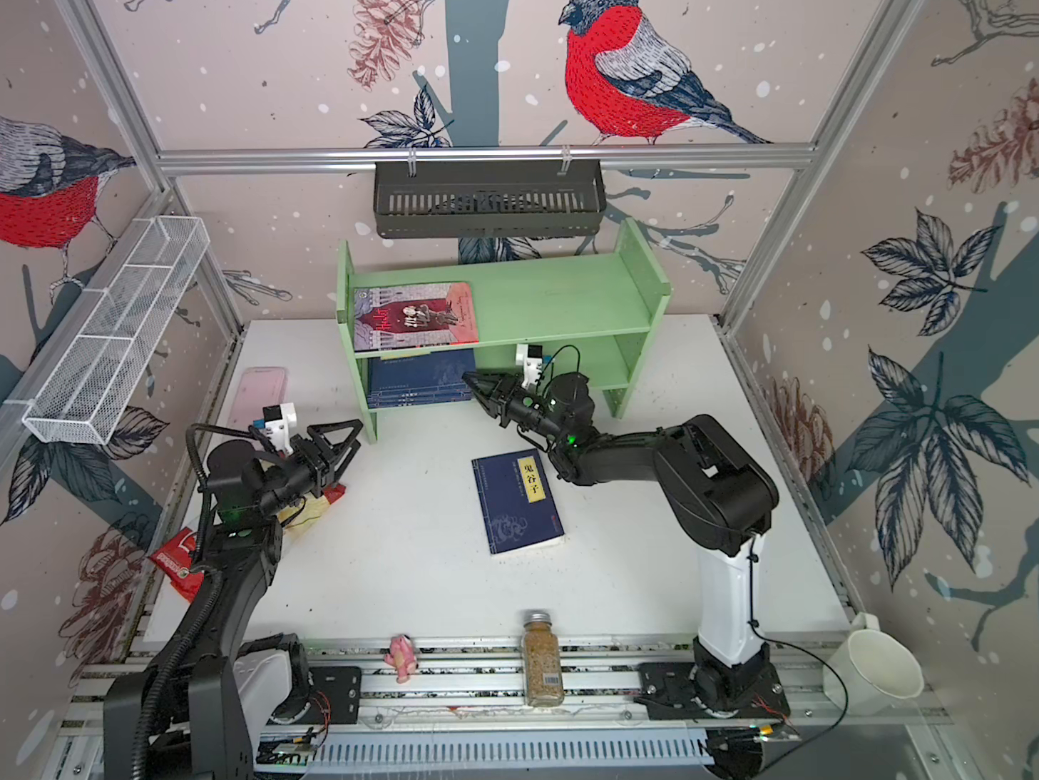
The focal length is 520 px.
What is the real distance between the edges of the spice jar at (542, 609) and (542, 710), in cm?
12.9
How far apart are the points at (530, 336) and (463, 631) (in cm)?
46.9
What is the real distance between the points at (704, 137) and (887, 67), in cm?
26.5
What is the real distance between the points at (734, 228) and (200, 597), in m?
1.13
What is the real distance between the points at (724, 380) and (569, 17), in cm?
77.2
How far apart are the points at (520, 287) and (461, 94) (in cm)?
34.9
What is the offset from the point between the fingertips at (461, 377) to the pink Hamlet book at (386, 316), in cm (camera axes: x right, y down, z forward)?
-12.4, -10.1, -5.5
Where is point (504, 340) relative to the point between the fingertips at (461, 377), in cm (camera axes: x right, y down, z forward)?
6.7, -6.1, -7.9
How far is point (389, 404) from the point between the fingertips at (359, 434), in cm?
12.8
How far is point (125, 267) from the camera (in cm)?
82.2
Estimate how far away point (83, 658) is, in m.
0.77
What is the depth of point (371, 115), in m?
0.91
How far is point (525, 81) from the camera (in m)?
0.88
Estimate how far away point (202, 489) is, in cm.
61.4
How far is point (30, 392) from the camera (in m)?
0.65
